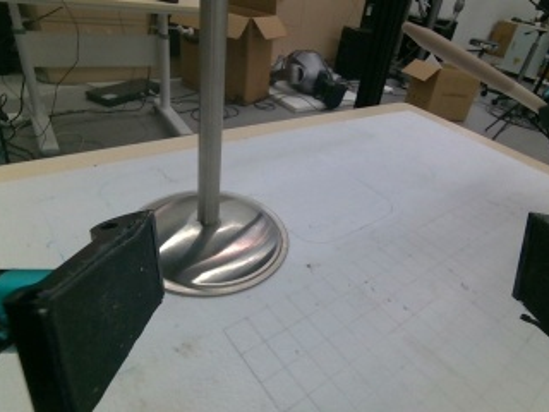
[request] Tell me how far into the scene the spot at pixel (385, 177) sits, measured from the camera. Report lengths in inches. A rough figure will do.
[reply] 20 in.
[request] Would you say the spot at pixel (350, 33) lies more than 60 in from where the camera is?
[reply] Yep.
[request] What's the depth of the spot at pixel (162, 71) in this frame? Report lengths in inches. A rough figure will do.
[reply] 75 in.
[request] depth from camera for the spot at pixel (225, 215)
Report lengths in inches. A rough figure will do.
[reply] 14 in.
[request] What's the length of the vector from the spot at pixel (494, 268) to the spot at pixel (162, 71)? Report lengths in inches. A rough figure will do.
[reply] 75 in.
[request] Given the spot at pixel (225, 265) and the spot at pixel (294, 55), return the one closer to the camera.
[reply] The spot at pixel (225, 265).
[request] Looking at this photo, what's the depth of the spot at pixel (494, 268)? Report lengths in inches. A rough figure will do.
[reply] 14 in.
